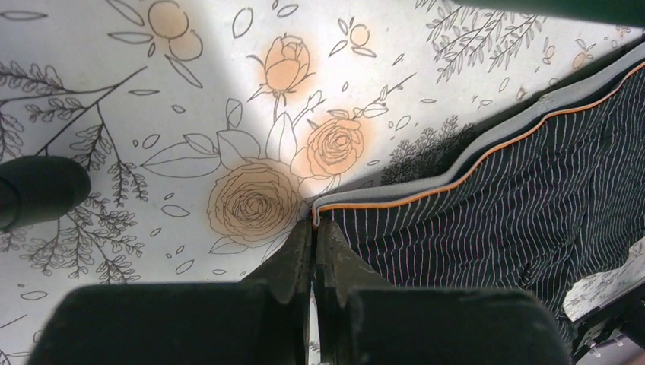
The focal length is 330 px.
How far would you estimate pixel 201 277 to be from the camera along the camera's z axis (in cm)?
14.2

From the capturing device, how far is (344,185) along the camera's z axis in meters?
0.150

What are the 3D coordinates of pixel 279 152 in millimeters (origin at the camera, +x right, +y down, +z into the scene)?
(-18, -13, 129)

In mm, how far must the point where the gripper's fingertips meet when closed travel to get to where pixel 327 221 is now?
19

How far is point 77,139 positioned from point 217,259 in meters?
0.069

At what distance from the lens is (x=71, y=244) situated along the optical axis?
11.3 cm

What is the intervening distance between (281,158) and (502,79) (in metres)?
0.116

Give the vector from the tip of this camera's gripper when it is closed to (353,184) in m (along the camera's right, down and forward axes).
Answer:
(0.016, -0.019, 0.003)

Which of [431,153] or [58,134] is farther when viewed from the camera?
[431,153]

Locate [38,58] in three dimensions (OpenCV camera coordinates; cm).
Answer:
(-7.7, -3.4, 8.7)

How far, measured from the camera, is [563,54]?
0.168m

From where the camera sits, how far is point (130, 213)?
0.382ft

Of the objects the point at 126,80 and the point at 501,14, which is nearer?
the point at 126,80

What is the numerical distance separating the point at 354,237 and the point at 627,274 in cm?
44.1

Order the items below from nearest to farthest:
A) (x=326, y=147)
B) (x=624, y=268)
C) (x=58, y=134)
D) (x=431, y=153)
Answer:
(x=58, y=134)
(x=326, y=147)
(x=431, y=153)
(x=624, y=268)

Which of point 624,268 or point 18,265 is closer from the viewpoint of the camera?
point 18,265

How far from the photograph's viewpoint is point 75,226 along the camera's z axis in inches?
4.37

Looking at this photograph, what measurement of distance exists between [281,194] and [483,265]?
0.154m

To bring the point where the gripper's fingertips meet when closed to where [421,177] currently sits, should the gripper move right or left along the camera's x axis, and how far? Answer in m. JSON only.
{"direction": "right", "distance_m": 0.053}

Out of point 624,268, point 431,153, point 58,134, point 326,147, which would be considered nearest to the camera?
point 58,134

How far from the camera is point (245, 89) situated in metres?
0.112

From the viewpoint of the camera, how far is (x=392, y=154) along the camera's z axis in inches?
6.03

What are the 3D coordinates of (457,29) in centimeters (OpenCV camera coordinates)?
(5.6, -6.5, 13.5)

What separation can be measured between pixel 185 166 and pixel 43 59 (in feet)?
0.156

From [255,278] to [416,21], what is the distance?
11.1 centimetres

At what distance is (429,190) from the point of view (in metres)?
0.162

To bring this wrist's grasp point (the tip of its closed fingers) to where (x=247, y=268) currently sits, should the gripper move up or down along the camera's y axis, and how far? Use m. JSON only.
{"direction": "down", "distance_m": 0.019}
